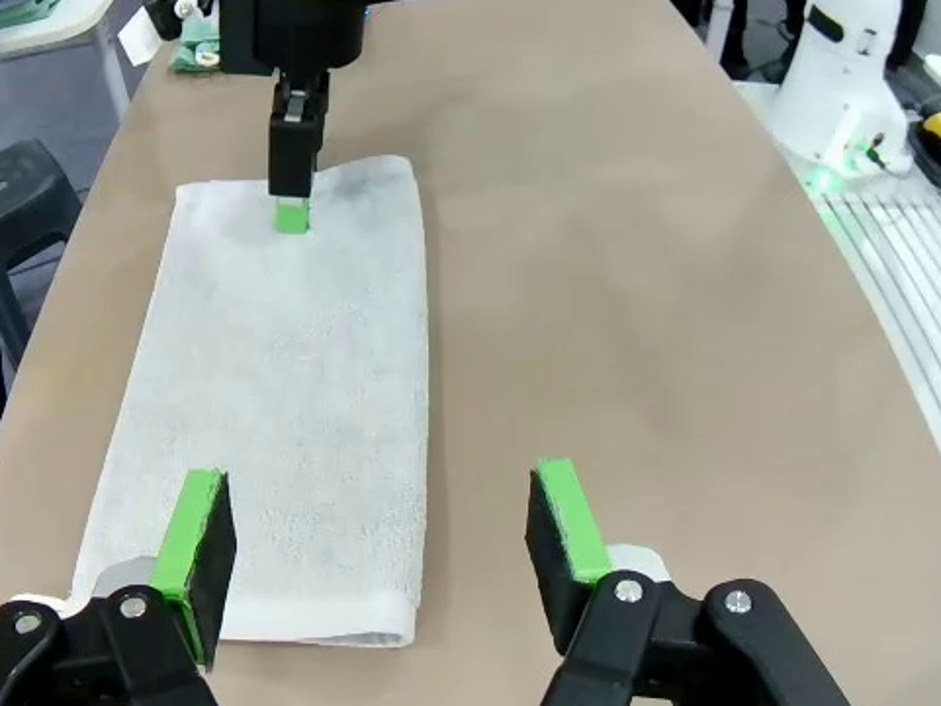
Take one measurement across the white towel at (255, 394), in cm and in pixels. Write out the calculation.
Actual size ~ 18.2 cm
Opposite edges: (128, 388), (427, 404)
Size in the image = sqrt((427 - 128)**2 + (404 - 388)**2) = 299 px
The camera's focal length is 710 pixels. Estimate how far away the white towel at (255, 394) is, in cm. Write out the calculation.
Depth = focal length * actual size / size in the image = 710 * 18.2 / 299 = 43.2 cm
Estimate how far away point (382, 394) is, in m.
0.41
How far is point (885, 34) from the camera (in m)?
0.62
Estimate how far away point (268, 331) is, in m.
0.44
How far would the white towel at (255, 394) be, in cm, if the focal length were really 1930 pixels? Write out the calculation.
Depth = focal length * actual size / size in the image = 1930 * 18.2 / 299 = 117.5 cm
